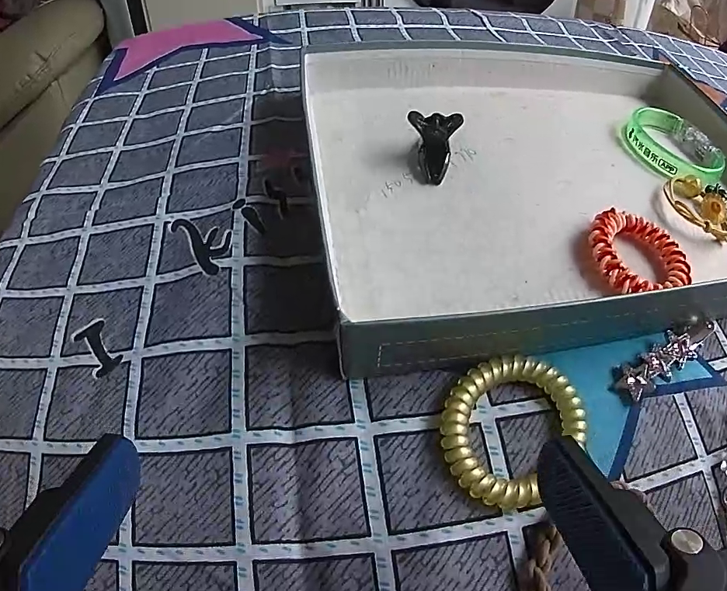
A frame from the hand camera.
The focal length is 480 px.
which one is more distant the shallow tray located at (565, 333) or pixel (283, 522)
The shallow tray located at (565, 333)
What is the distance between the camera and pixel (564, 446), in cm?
About 9.8 centimetres
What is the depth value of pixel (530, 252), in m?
About 0.204 metres
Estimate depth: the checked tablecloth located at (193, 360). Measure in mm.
About 172 millimetres
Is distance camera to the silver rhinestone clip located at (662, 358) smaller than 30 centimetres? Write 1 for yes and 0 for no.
1
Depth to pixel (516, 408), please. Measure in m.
About 0.162 metres
